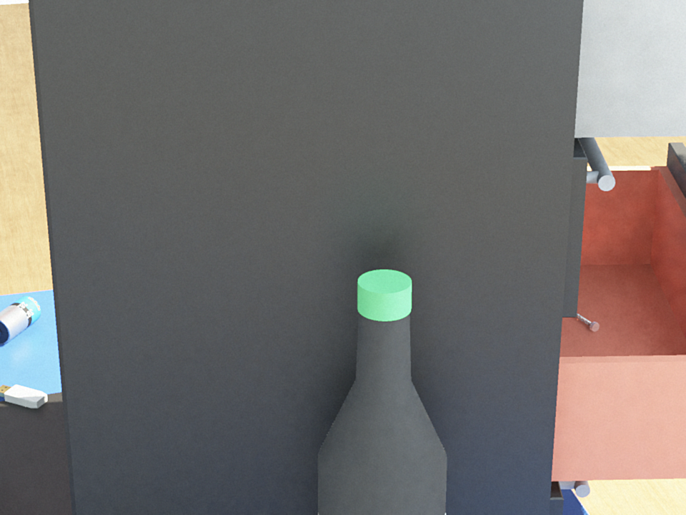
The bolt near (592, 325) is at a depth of 1197 mm.
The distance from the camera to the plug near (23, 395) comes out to 1355 mm.
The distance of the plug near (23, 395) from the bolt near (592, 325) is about 488 mm.
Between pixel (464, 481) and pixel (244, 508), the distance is 139 mm.
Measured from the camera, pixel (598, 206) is 1283 mm away.
